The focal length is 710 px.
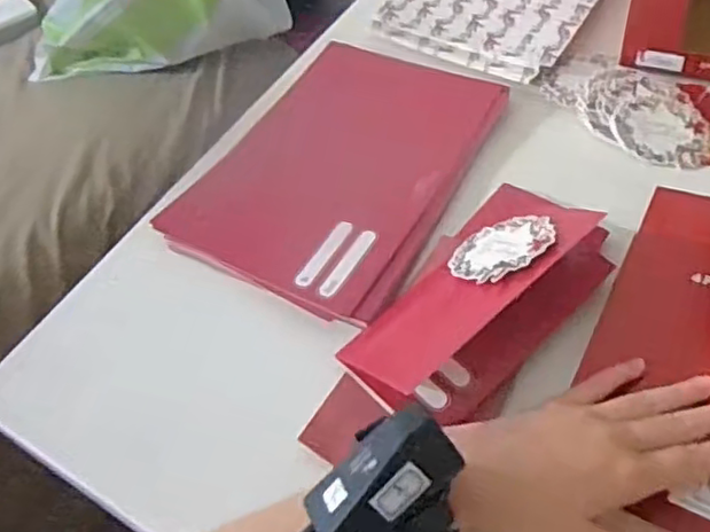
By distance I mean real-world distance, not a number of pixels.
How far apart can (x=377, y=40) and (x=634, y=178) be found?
0.264 meters

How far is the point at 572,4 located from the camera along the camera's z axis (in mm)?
647

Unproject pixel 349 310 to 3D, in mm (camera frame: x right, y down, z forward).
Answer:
(-4, 27, 475)

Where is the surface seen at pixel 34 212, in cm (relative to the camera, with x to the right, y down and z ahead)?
(-33.6, -5.8, 73.0)

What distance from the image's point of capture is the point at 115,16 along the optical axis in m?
0.800

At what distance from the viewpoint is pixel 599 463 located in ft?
1.210

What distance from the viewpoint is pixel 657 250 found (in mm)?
480

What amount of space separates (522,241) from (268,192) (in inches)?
7.84

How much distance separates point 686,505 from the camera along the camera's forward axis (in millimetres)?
380

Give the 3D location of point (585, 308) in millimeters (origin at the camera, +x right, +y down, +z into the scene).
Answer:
(146, 25, 461)

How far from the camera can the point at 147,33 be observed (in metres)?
0.841

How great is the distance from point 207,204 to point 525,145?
25.6cm

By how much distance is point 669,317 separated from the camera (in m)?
0.448

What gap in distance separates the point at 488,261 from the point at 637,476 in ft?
0.475

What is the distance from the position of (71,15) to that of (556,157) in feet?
2.004

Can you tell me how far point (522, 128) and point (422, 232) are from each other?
134mm

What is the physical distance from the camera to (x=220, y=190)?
0.551m

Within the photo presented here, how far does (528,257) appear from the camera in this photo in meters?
0.433
